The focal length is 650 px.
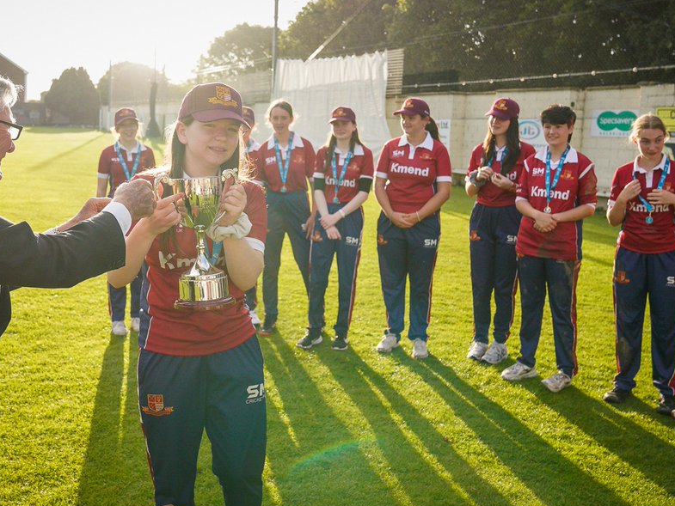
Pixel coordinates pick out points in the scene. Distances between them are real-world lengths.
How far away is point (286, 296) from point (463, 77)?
21228mm

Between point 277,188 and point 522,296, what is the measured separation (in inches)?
107

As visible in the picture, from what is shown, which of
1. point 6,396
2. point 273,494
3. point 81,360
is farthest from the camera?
point 81,360

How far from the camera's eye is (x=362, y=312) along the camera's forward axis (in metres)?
7.93

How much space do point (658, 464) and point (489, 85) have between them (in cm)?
1960

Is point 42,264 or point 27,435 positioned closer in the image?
point 42,264

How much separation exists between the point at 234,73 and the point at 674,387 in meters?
35.0

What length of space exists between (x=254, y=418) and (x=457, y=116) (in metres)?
19.4

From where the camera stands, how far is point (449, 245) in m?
12.2

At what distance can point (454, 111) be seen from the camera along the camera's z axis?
2084 cm

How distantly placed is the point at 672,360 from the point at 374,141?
61.1ft

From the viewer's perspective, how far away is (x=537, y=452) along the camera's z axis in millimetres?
4541

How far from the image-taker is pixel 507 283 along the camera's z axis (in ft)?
20.9

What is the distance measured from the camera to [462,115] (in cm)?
2096

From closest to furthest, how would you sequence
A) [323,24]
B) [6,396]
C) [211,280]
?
[211,280], [6,396], [323,24]

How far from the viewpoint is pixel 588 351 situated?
673cm

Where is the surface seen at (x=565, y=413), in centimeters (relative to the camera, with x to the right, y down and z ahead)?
(175, 124, 519)

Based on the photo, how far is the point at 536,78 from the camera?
59.0 ft

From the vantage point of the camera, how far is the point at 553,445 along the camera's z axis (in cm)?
464

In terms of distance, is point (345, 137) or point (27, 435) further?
point (345, 137)

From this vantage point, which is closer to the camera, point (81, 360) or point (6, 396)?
point (6, 396)

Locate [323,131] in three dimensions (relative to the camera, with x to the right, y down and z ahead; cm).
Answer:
(-57, -484, 2572)

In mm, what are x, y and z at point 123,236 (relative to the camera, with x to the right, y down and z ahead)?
(-674, -51, 2003)
